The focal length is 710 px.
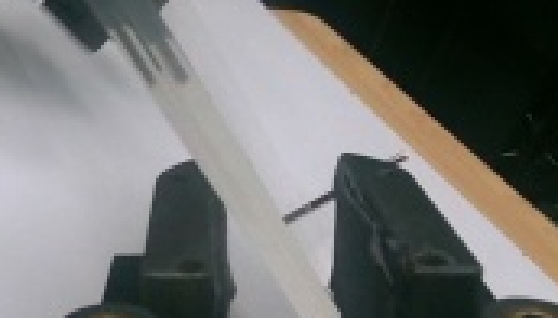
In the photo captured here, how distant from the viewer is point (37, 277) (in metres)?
0.314

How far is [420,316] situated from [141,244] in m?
0.291

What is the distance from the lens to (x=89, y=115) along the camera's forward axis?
0.437 metres

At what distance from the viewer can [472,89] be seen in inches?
65.46

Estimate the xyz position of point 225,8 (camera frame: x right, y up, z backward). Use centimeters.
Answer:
(-5.1, 14.0, -65.5)

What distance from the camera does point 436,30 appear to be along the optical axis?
161.7 centimetres

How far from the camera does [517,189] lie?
1939mm

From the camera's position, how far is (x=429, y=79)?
167.2 centimetres

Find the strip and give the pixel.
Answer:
(244, 219)

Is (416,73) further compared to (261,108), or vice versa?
(416,73)

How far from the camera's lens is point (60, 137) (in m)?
0.407

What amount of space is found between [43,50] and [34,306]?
0.769 ft

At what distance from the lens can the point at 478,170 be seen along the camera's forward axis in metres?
0.610

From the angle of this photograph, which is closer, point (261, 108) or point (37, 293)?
point (37, 293)

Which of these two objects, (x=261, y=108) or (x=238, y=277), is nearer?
(x=238, y=277)

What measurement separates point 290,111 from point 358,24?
1159mm

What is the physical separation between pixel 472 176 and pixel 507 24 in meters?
1.084

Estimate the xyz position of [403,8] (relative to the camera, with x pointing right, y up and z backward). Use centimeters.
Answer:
(27.5, 33.6, -160.7)
